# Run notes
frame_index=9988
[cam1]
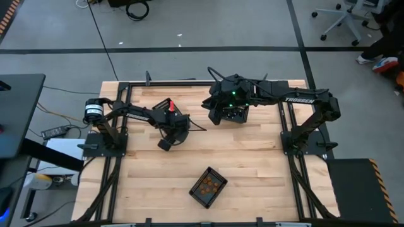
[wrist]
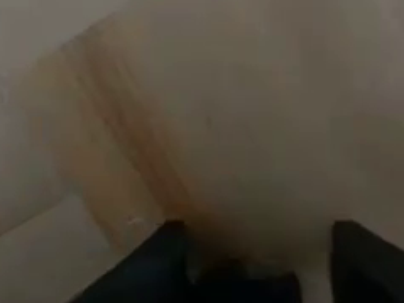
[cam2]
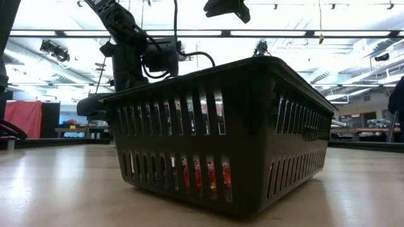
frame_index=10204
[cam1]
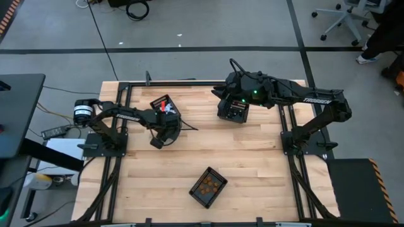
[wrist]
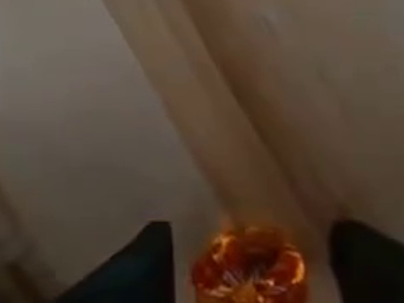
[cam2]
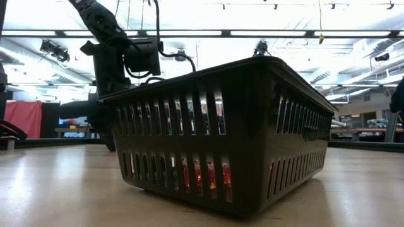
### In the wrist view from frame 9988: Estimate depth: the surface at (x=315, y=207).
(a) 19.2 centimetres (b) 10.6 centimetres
b

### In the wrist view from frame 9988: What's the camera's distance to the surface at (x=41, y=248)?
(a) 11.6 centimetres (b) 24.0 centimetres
a

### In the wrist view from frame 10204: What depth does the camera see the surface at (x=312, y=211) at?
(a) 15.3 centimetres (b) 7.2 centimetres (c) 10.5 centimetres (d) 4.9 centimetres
c

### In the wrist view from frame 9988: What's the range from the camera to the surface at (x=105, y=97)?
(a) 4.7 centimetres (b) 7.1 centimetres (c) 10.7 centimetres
c

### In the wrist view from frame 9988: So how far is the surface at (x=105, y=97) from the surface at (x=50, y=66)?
1.2 centimetres.

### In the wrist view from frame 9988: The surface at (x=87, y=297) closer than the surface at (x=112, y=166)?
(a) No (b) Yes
b

